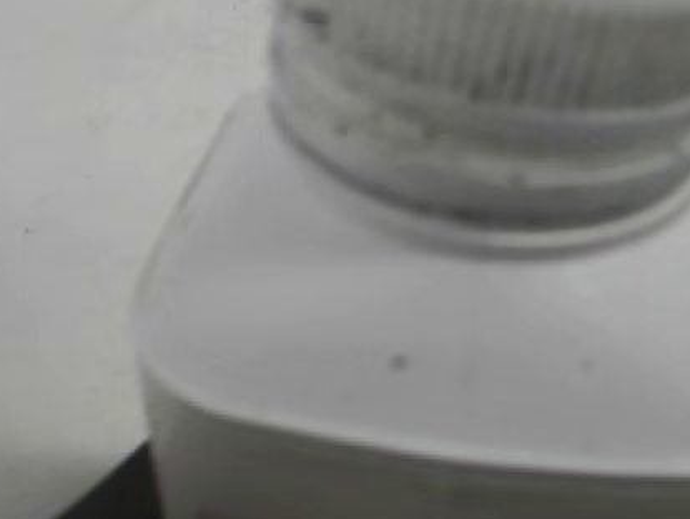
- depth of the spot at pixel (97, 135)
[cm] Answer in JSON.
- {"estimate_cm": 25.0}
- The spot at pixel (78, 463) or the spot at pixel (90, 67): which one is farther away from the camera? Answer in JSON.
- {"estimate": "spot at pixel (90, 67)"}
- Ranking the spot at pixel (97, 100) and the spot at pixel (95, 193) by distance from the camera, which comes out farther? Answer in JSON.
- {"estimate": "spot at pixel (97, 100)"}
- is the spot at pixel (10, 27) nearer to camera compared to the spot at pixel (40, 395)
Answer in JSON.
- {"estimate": false}
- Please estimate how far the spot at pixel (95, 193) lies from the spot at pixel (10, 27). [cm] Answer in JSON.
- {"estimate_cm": 10.5}
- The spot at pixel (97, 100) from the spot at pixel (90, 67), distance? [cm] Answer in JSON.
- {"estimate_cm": 2.1}
